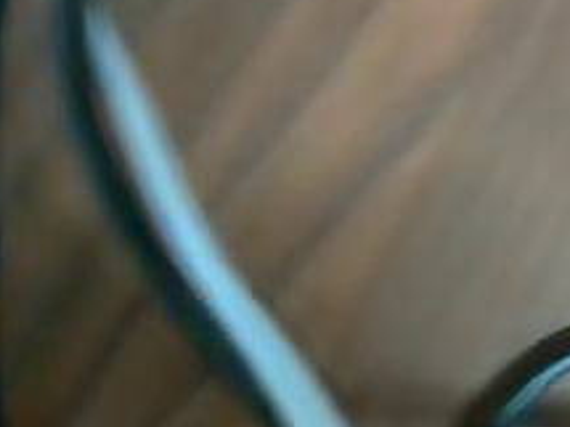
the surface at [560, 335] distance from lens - 0.138m
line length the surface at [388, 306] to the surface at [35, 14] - 0.082m
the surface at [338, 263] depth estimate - 0.149m
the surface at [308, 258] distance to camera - 0.150m
